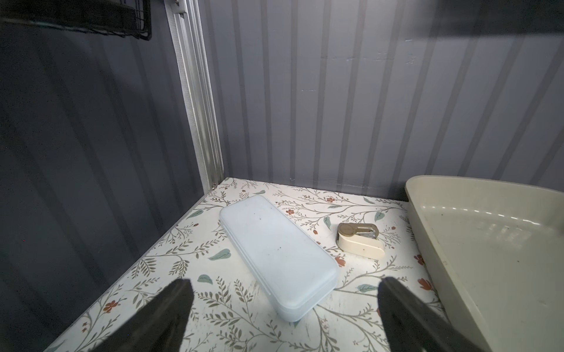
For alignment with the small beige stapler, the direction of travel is right.
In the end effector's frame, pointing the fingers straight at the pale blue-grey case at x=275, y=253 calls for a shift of 0.8 cm to the left and 11.4 cm down.
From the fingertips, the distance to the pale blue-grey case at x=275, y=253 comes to 17.1 cm.
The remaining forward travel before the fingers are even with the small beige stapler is 15.3 cm.
